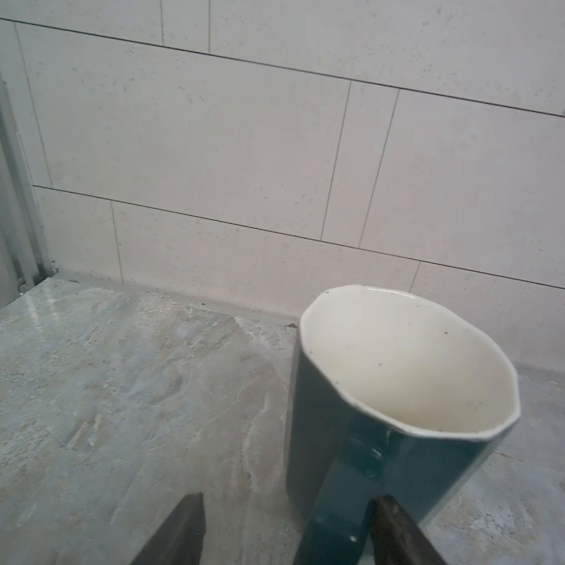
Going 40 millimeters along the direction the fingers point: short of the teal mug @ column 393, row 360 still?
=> yes
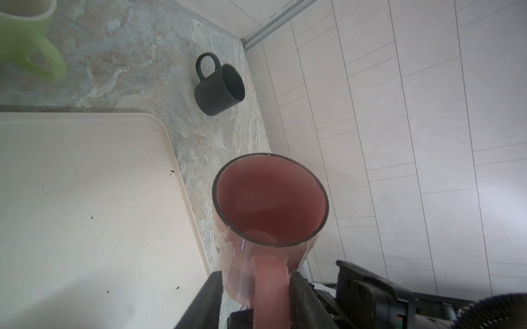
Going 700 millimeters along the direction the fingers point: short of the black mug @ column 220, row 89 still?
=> no
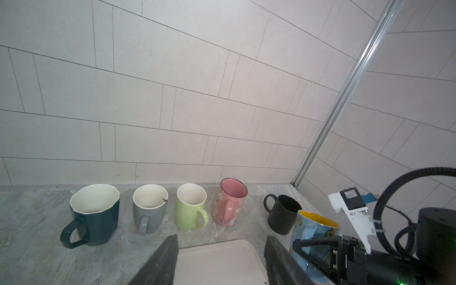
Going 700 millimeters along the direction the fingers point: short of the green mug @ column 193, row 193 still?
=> no
